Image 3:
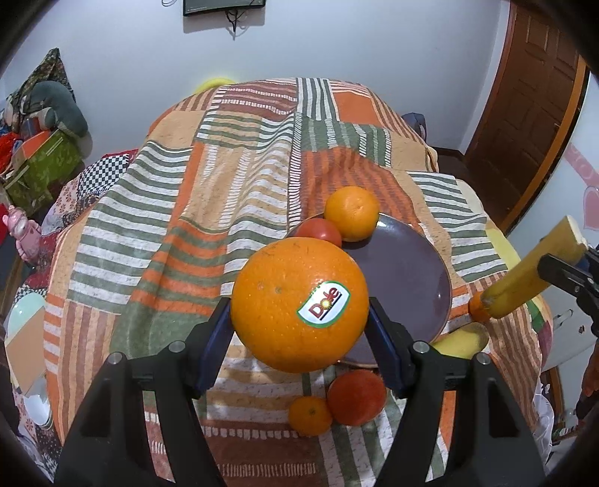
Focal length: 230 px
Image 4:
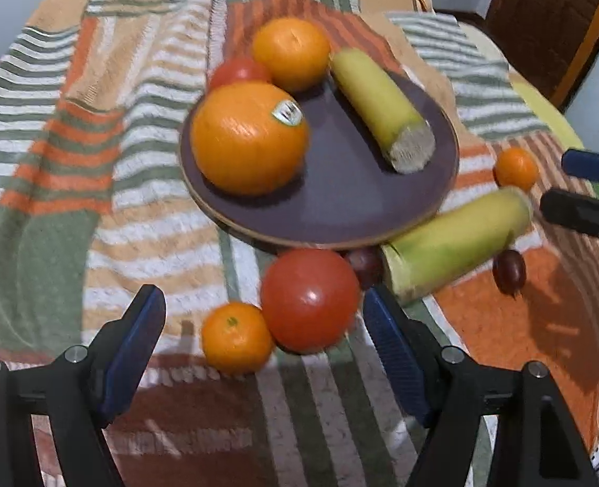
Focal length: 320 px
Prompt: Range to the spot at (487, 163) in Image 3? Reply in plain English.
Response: From where the picture was taken, the spot at (487, 163) in Image 3 is about 56 in away.

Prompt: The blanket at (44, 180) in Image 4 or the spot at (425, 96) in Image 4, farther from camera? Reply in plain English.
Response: Comparing the blanket at (44, 180) in Image 4 with the spot at (425, 96) in Image 4, the object at greater depth is the spot at (425, 96) in Image 4.

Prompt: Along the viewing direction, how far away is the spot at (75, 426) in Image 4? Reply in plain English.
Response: The distance between the lens and the spot at (75, 426) in Image 4 is 2 in.

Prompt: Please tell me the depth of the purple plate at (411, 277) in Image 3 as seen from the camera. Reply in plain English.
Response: The z-distance from the camera to the purple plate at (411, 277) in Image 3 is 9 in.

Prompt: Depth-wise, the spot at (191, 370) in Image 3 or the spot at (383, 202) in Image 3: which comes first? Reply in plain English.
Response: The nearer to the camera, of the spot at (191, 370) in Image 3 and the spot at (383, 202) in Image 3, is the spot at (191, 370) in Image 3.

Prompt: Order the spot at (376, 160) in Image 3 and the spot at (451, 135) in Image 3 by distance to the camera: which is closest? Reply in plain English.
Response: For the spot at (376, 160) in Image 3 versus the spot at (451, 135) in Image 3, closer to the camera is the spot at (376, 160) in Image 3.

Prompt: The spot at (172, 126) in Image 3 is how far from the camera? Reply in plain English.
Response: The distance between the lens and the spot at (172, 126) in Image 3 is 14 in.

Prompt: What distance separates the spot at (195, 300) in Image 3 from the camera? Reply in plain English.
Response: The range from the camera to the spot at (195, 300) in Image 3 is 8 in.

